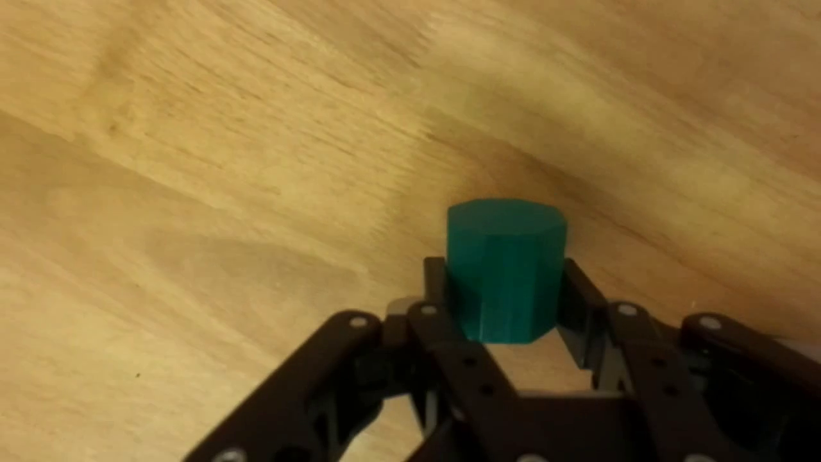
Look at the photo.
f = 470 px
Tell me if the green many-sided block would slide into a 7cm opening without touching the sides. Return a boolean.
true

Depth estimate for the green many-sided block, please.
It's about 14.3cm away.

